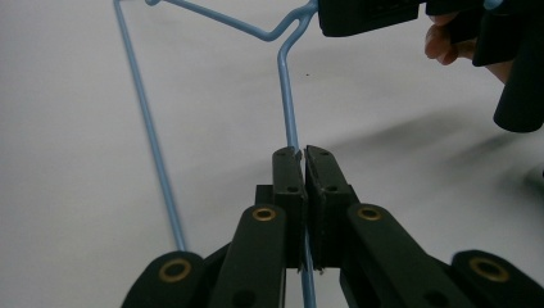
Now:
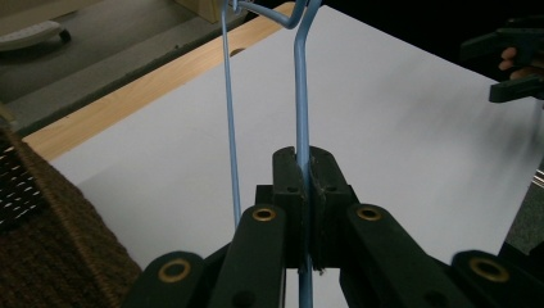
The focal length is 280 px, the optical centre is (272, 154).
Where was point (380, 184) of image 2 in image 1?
[376, 120]
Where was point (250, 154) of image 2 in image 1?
[207, 21]
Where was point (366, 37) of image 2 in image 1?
out of view
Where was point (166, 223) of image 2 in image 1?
[27, 43]
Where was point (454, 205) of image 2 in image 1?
[487, 194]
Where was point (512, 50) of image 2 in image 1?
moved
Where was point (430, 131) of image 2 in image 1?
[484, 92]
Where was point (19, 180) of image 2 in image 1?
out of view
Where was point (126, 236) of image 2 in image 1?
out of view
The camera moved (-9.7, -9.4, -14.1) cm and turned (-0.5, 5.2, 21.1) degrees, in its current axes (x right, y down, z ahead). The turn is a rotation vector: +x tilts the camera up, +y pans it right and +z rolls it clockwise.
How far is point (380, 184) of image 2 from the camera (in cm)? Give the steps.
Match in image 1: (376, 120)
Lens distortion: small
Without the rotation = (376, 120) rotated by (0.5, -5.2, -21.1) degrees = (330, 89)
Disparity in y = 89 − 184 = -95 px
Pixels from centre = 89 − 154 = -65 px
Depth = (focal length × move down − pixels from centre × move ahead) ÷ disparity = (280 × (-9.4) − (-65) × (-14.1)) ÷ (-95) = (-2632 − 916.5) ÷ (-95) = -3548.5 ÷ (-95) = 37.4 cm
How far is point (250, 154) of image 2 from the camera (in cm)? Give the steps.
Match in image 1: (207, 21)
Lens distortion: small
Without the rotation = (207, 21) rotated by (0.5, -5.2, -21.1) degrees = (134, 52)
Disparity in x = 134 − 250 = -116 px
Pixels from centre = 134 − 272 = -138 px
Depth = (focal length × move right − pixels from centre × move ahead) ÷ disparity = (280 × (-9.7) − (-138) × (-14.1)) ÷ (-116) = (-2716 − 1945.8) ÷ (-116) = -4661.8 ÷ (-116) = 40.2 cm
